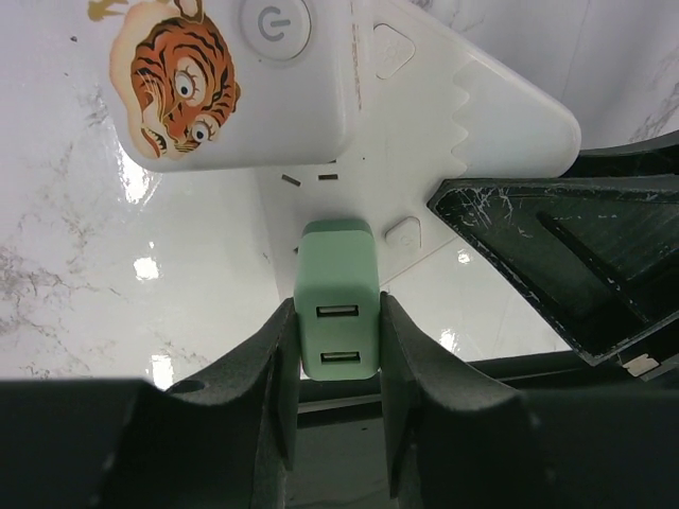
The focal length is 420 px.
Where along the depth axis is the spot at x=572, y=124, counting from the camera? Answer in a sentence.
Measured from the camera, the spot at x=572, y=124 is 13.5 cm away.
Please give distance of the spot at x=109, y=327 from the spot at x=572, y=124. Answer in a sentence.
The 3D distance between the spot at x=109, y=327 and the spot at x=572, y=124 comes to 21.3 cm.
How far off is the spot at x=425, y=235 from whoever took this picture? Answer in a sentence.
The photo places the spot at x=425, y=235 at a depth of 16.2 cm.
